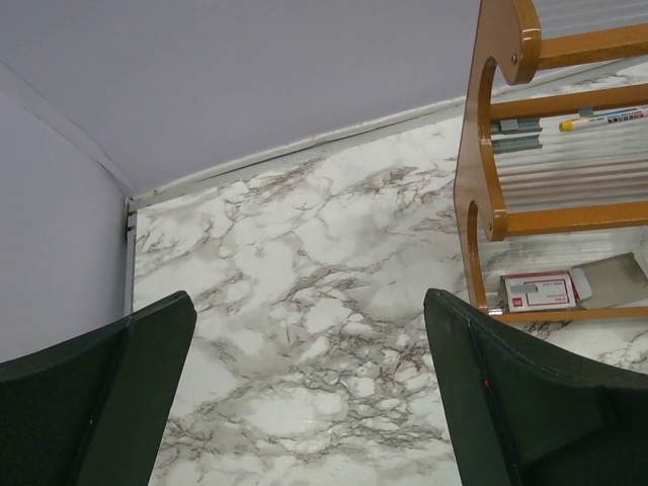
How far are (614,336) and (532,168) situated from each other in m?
0.21

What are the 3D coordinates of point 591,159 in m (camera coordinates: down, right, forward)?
(-0.080, 0.237, 0.353)

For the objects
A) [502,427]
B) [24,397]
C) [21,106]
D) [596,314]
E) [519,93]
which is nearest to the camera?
[24,397]

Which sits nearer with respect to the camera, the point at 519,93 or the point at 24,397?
the point at 24,397

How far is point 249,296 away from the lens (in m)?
0.52

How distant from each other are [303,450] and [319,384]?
7.0 cm

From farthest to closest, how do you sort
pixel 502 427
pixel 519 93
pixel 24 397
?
pixel 519 93
pixel 502 427
pixel 24 397

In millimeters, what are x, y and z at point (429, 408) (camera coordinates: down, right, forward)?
(171, 109, 421)

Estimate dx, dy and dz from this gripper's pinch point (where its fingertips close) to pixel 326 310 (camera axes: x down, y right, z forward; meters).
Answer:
(0.058, 0.006, 0.345)

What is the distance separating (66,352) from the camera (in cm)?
8.5

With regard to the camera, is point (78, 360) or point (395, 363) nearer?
point (78, 360)

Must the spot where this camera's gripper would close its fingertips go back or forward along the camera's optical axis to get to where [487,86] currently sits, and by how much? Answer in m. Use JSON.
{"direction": "forward", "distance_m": 0.180}

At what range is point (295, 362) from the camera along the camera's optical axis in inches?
18.59

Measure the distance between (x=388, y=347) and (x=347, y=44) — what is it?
386 millimetres

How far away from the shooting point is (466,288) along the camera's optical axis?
472 millimetres

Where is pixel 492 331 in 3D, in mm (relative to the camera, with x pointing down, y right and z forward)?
(21, 41, 98)

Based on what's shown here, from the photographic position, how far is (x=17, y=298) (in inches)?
16.29

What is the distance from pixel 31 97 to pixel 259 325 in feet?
1.31

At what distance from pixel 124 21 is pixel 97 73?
0.263 ft

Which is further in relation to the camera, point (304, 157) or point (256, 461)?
point (304, 157)

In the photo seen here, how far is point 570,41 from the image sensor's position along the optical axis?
0.750 feet

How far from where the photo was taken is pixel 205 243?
57.7 centimetres

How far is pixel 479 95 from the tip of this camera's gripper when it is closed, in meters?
0.28

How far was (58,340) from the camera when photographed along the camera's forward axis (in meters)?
0.45

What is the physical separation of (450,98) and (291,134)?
9.90 inches

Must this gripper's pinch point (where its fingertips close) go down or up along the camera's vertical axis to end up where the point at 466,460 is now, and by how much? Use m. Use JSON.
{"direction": "down", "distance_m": 0.040}

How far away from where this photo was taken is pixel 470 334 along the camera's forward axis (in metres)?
0.10
